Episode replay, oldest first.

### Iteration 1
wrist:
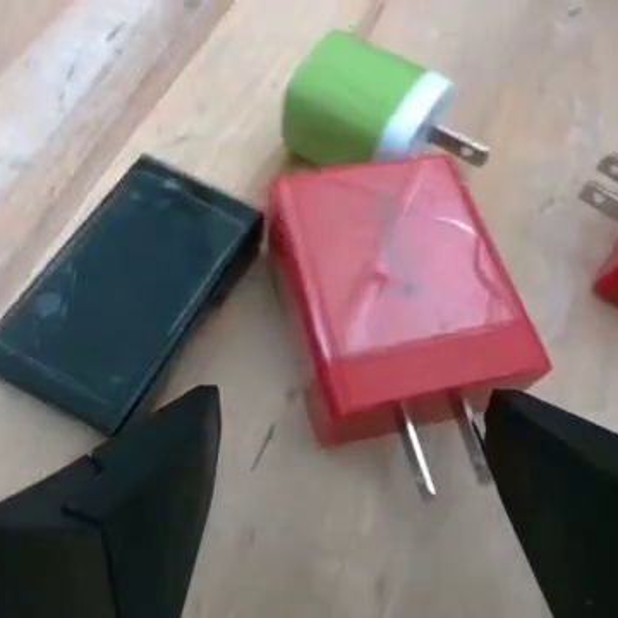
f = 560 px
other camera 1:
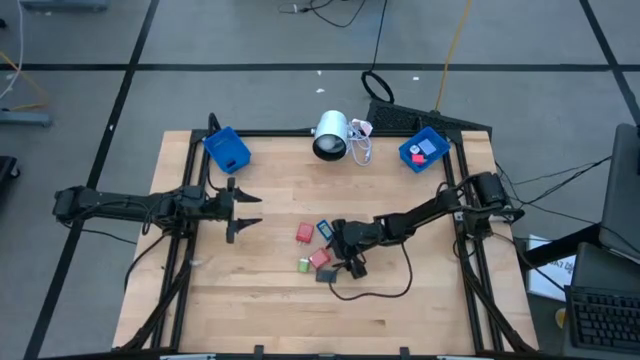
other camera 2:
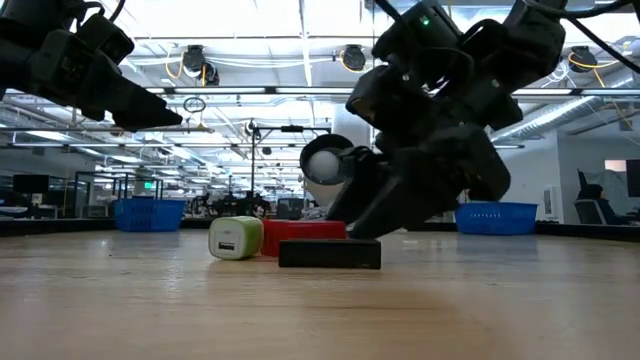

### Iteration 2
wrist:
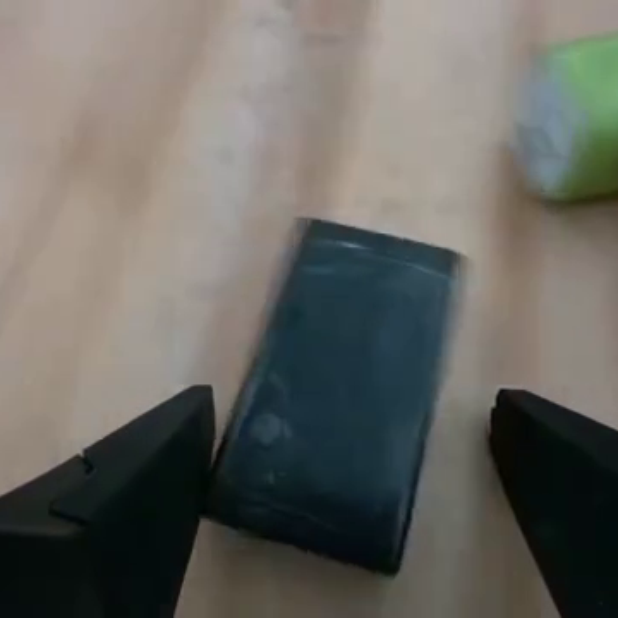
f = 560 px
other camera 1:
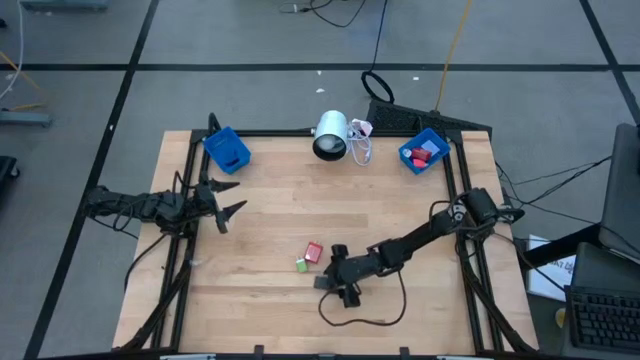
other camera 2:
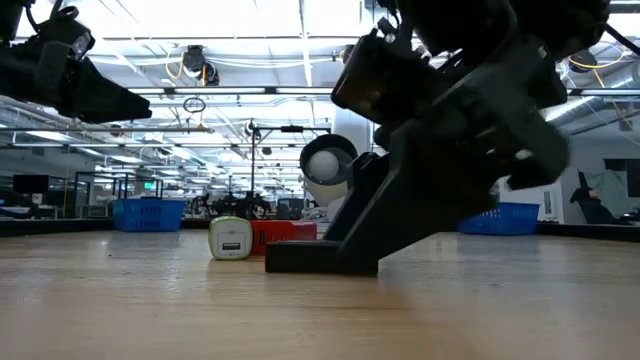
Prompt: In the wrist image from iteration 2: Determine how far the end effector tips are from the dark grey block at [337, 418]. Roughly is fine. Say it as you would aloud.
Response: two centimetres

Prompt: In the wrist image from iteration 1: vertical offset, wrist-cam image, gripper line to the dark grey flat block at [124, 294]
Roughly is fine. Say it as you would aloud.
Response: up: two centimetres

